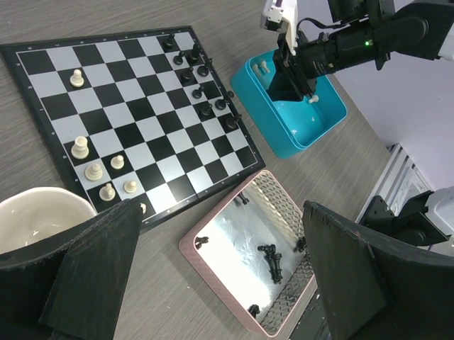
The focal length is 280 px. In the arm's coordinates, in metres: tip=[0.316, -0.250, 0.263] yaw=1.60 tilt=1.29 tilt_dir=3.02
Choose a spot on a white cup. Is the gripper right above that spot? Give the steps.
White cup: pixel (37, 214)
Spot straight below the gripper: (135, 247)
Offset right in the image ≈ -0.102 m
Offset up in the image ≈ 0.018 m
Image right, in the arm's axes = (cos(yaw), sin(yaw)) = (cos(1.60), sin(1.60)) = (-0.029, 1.000)
Image up, in the arm's axes = (-sin(yaw), cos(yaw)) = (-1.000, -0.029)
Move = offset right · image right + offset up · image up = -0.102 · (-0.029, 1.000) + 0.018 · (-1.000, -0.029) = (-0.015, -0.103) m
Goal = tip + move = (0.316, -0.250) + (-0.015, -0.103) = (0.301, -0.353) m
Distance to move = √((-0.015)² + (-0.103)²) = 0.104 m
Lined up (within 0.02 m)? 0.104 ≥ 0.02, so no
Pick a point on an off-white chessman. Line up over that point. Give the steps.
Off-white chessman: pixel (79, 150)
Spot straight below the gripper: (135, 247)
Offset right in the image ≈ -0.081 m
Offset up in the image ≈ 0.105 m
Image right, in the arm's axes = (cos(yaw), sin(yaw)) = (cos(1.60), sin(1.60)) = (-0.029, 1.000)
Image up, in the arm's axes = (-sin(yaw), cos(yaw)) = (-1.000, -0.029)
Move = offset right · image right + offset up · image up = -0.081 · (-0.029, 1.000) + 0.105 · (-1.000, -0.029) = (-0.103, -0.084) m
Goal = tip + move = (0.316, -0.250) + (-0.103, -0.084) = (0.213, -0.334) m
Distance to move = √((-0.103)² + (-0.084)²) = 0.133 m
Lined up before the move (within 0.02 m)? 0.133 ≥ 0.02, so no
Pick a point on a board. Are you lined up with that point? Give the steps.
Board: pixel (135, 109)
Spot straight below the gripper: (135, 247)
Offset right in the image ≈ -0.024 m
Offset up in the image ≈ 0.186 m
Image right, in the arm's axes = (cos(yaw), sin(yaw)) = (cos(1.60), sin(1.60)) = (-0.029, 1.000)
Image up, in the arm's axes = (-sin(yaw), cos(yaw)) = (-1.000, -0.029)
Move = offset right · image right + offset up · image up = -0.024 · (-0.029, 1.000) + 0.186 · (-1.000, -0.029) = (-0.185, -0.029) m
Goal = tip + move = (0.316, -0.250) + (-0.185, -0.029) = (0.131, -0.279) m
Distance to move = √((-0.185)² + (-0.029)²) = 0.187 m
Lined up (within 0.02 m)? 0.187 ≥ 0.02, so no
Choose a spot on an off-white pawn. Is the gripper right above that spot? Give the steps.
Off-white pawn: pixel (76, 79)
Spot straight below the gripper: (135, 247)
Offset right in the image ≈ -0.101 m
Offset up in the image ≈ 0.202 m
Image right, in the arm's axes = (cos(yaw), sin(yaw)) = (cos(1.60), sin(1.60)) = (-0.029, 1.000)
Image up, in the arm's axes = (-sin(yaw), cos(yaw)) = (-1.000, -0.029)
Move = offset right · image right + offset up · image up = -0.101 · (-0.029, 1.000) + 0.202 · (-1.000, -0.029) = (-0.199, -0.107) m
Goal = tip + move = (0.316, -0.250) + (-0.199, -0.107) = (0.117, -0.357) m
Distance to move = √((-0.199)² + (-0.107)²) = 0.226 m
Lined up (within 0.02 m)? 0.226 ≥ 0.02, so no
